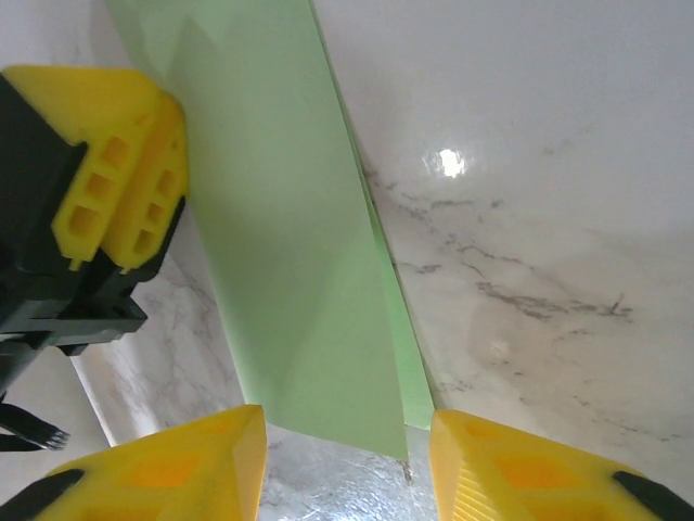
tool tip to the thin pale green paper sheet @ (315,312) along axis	2.1 inches
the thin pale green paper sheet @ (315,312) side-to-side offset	0.5 inches left
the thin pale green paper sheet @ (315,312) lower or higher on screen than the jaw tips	higher
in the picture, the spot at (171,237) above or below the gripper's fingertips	above
